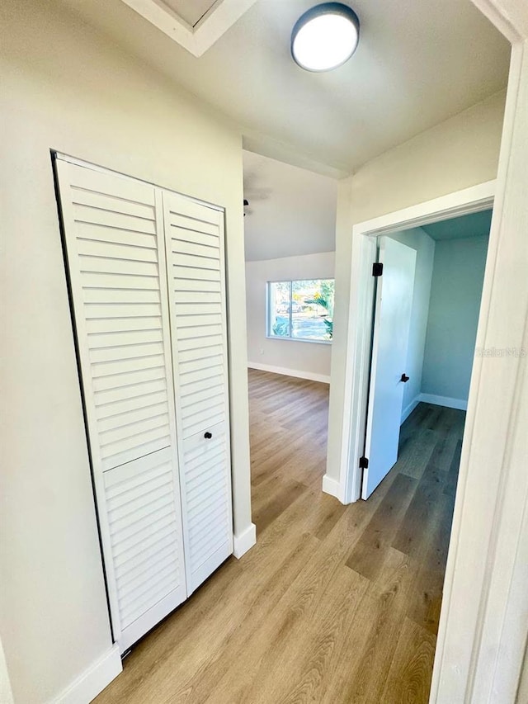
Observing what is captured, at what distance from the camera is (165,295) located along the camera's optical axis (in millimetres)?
1063

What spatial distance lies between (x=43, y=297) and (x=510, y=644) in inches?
58.6

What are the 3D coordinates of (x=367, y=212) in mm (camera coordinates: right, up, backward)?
(657, 885, -1687)

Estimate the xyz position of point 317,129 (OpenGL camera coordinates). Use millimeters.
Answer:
(262, 1098, -1310)

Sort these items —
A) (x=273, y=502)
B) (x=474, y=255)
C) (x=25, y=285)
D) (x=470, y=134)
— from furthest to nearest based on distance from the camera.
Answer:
(x=474, y=255) → (x=273, y=502) → (x=470, y=134) → (x=25, y=285)

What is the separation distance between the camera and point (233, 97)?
1.11 m

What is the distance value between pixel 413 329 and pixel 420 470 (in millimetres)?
1766

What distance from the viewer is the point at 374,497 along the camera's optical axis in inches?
84.0

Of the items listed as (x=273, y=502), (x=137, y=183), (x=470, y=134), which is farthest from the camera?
(x=273, y=502)

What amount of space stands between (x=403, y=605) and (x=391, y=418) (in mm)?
1237

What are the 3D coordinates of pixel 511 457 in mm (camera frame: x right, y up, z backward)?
(527, -225, -566)

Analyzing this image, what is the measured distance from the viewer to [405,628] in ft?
4.15

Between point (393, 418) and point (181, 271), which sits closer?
point (181, 271)

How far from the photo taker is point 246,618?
1.29 metres

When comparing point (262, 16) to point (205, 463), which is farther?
point (205, 463)

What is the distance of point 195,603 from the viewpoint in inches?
53.5

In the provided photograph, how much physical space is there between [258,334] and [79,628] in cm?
542

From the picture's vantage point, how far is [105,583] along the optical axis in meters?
1.02

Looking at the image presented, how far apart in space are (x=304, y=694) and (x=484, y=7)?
6.71ft

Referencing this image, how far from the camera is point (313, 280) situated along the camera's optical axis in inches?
203

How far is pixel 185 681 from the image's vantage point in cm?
108

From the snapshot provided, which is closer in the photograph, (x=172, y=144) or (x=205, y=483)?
(x=172, y=144)

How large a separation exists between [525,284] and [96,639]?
176 centimetres
